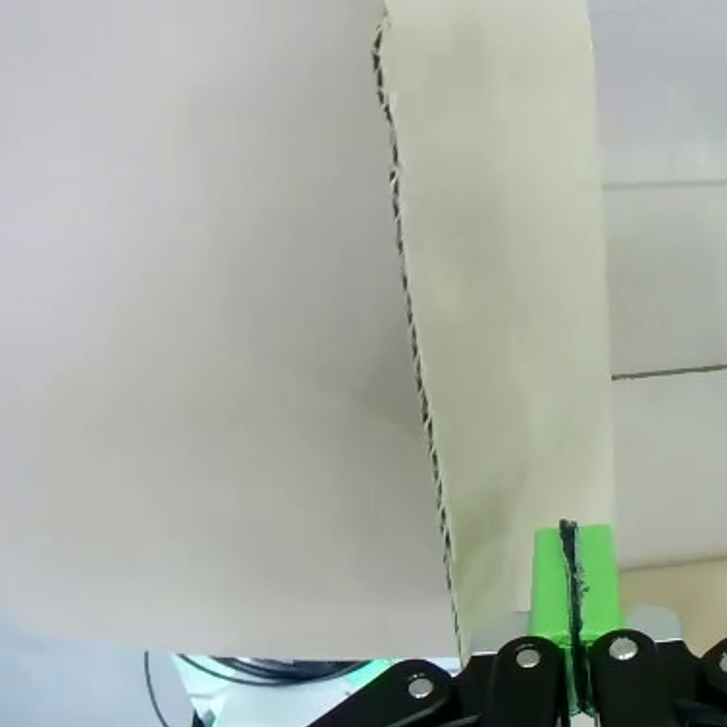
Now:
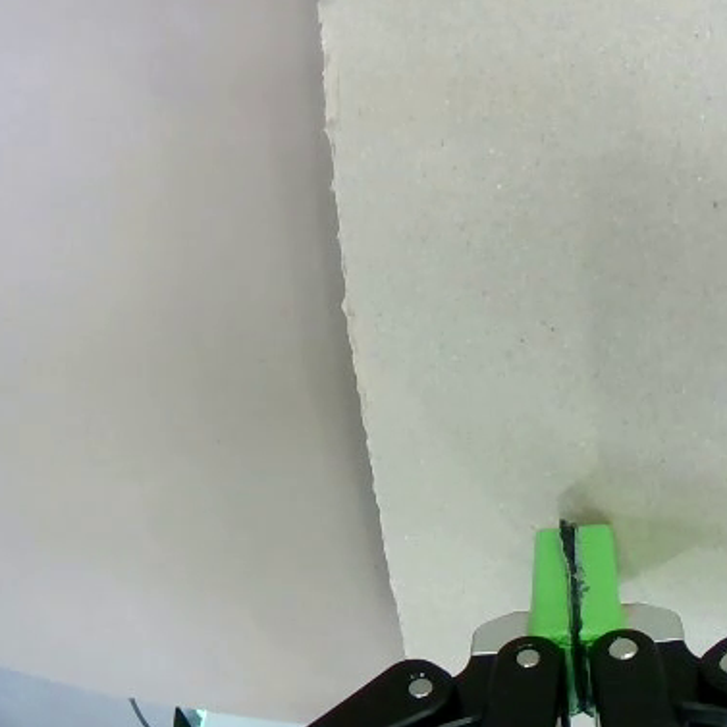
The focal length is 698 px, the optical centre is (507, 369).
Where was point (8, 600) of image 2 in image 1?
[65, 565]
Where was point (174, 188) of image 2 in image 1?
[217, 222]
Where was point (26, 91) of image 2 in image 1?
[115, 161]
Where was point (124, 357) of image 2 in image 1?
[179, 341]
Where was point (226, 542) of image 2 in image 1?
[246, 483]
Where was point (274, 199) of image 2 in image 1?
[281, 227]
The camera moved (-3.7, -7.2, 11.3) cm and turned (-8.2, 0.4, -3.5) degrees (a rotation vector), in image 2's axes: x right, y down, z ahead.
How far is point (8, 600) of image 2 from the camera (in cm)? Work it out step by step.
Same point in image 1: (65, 565)
Lens distortion: too large to triangulate
Estimated depth ≈ 30.9 cm
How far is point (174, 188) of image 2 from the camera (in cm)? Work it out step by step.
Same point in image 1: (217, 222)
Lens distortion: too large to triangulate
Estimated depth ≈ 20.6 cm
